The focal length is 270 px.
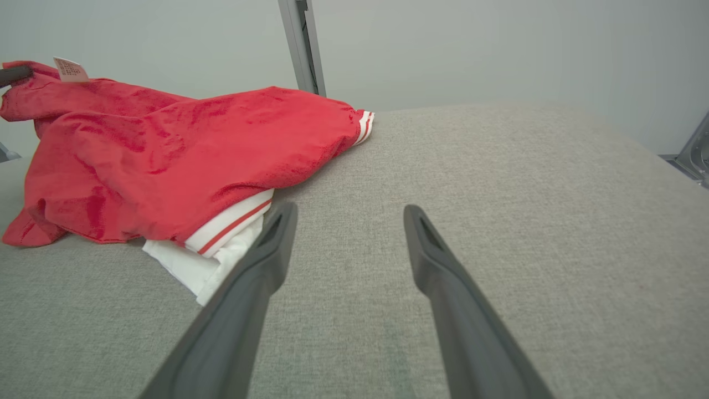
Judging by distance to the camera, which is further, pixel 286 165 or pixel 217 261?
pixel 286 165

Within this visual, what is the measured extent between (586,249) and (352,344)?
173 mm

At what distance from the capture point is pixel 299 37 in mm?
587

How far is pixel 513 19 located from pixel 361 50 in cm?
31.6

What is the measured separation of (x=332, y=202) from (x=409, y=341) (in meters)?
0.125

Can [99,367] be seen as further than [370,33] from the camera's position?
No

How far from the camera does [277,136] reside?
29.3 centimetres

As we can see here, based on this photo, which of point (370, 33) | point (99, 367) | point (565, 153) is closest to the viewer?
point (99, 367)

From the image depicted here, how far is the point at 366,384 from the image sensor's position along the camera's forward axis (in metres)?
0.139

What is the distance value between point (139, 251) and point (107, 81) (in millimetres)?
220

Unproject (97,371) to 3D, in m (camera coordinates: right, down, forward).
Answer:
(-0.155, 0.107, 0.155)

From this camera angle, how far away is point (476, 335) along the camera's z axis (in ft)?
0.203

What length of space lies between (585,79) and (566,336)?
704 millimetres

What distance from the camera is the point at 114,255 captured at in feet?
0.710

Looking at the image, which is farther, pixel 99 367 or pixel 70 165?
pixel 70 165

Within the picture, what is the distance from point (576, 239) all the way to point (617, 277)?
0.033 metres

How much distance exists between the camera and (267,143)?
0.278 m

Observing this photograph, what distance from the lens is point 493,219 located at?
0.209 m

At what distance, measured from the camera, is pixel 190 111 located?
12.29 inches

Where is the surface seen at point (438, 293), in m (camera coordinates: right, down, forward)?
(0.024, 0.027, 0.076)

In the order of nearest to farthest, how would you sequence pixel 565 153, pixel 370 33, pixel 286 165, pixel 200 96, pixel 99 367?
pixel 99 367 < pixel 286 165 < pixel 565 153 < pixel 370 33 < pixel 200 96

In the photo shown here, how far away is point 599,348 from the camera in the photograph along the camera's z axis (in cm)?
14.0

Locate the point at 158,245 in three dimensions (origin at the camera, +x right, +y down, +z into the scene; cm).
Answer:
(-15.6, 4.0, 21.5)
